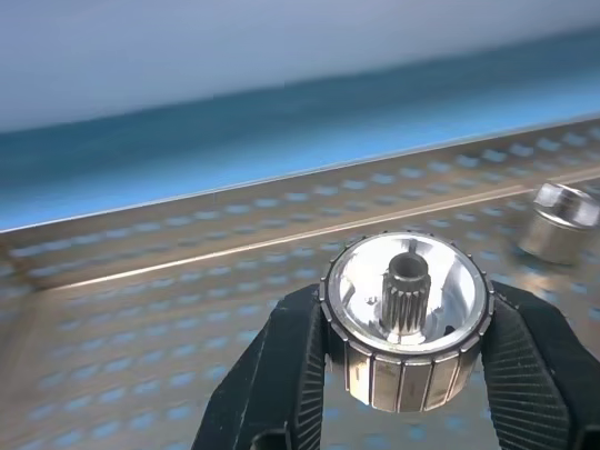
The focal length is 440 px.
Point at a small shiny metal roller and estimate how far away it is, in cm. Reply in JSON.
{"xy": [408, 301], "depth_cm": 8.7}
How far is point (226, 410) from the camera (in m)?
0.064
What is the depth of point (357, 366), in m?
0.087
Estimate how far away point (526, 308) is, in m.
0.081
